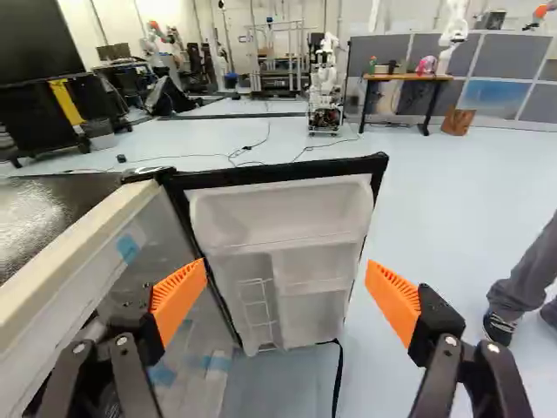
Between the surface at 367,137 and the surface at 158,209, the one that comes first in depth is the surface at 158,209.
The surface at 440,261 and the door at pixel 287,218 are 1.19 meters apart.
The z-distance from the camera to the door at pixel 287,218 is 0.50 meters.
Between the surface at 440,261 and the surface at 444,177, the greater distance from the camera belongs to the surface at 444,177.
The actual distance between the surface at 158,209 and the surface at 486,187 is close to 2.47 meters.
